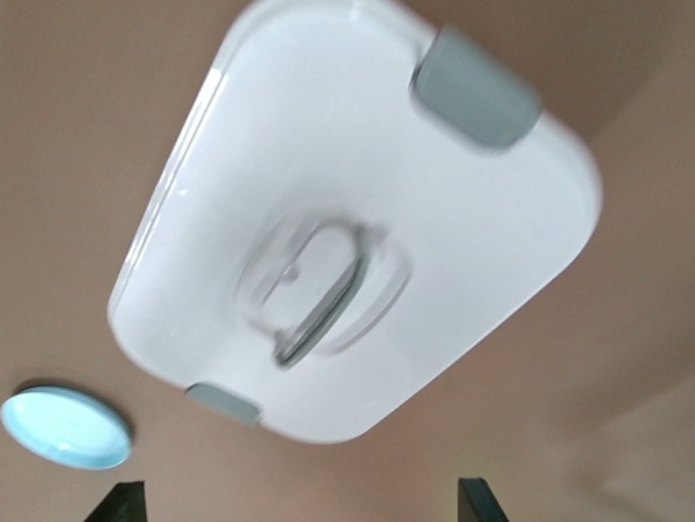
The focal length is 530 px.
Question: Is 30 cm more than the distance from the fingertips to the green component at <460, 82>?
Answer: Yes

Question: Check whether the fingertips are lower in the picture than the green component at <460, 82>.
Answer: Yes

